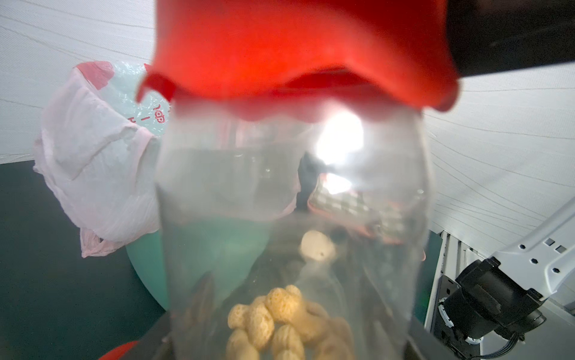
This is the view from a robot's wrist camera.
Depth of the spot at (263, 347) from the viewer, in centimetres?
6.7 centimetres.
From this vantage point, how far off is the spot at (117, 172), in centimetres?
14.5 centimetres.
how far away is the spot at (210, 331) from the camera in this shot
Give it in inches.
4.3 inches.
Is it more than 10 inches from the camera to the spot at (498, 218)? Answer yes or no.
Yes.
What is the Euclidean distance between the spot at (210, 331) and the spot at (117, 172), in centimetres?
11.9 centimetres.
